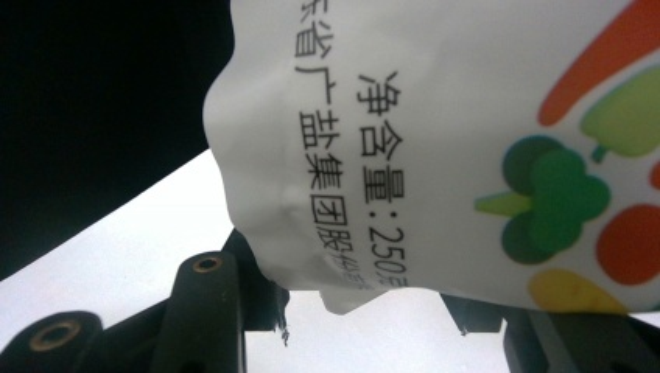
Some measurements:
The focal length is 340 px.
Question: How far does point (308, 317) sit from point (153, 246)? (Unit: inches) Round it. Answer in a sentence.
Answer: Between point (153, 246) and point (308, 317), the distance is 7 inches.

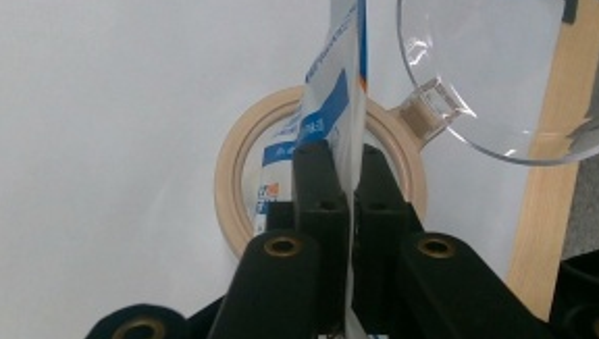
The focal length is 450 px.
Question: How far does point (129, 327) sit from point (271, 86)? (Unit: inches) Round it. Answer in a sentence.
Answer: Between point (271, 86) and point (129, 327), the distance is 9 inches.

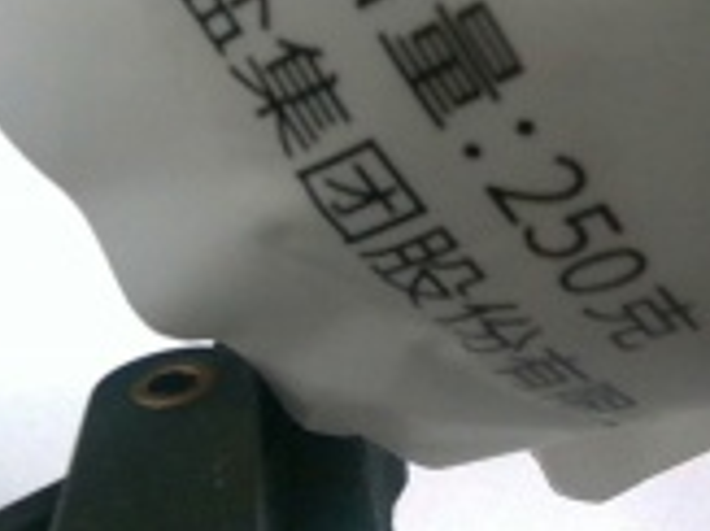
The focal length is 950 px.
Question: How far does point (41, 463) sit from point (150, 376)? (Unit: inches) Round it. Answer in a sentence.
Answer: Between point (150, 376) and point (41, 463), the distance is 5 inches.

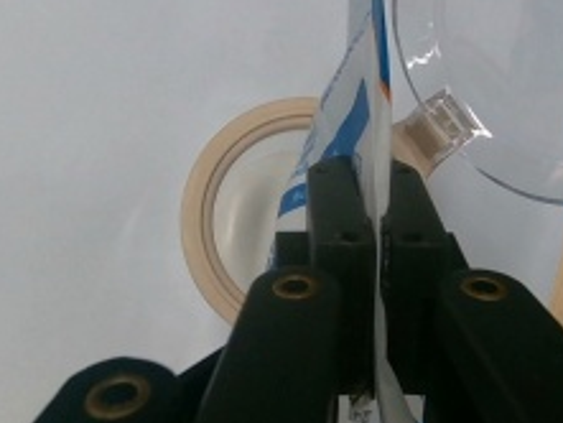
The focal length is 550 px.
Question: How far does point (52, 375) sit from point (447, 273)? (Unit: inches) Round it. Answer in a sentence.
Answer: Between point (447, 273) and point (52, 375), the distance is 9 inches.

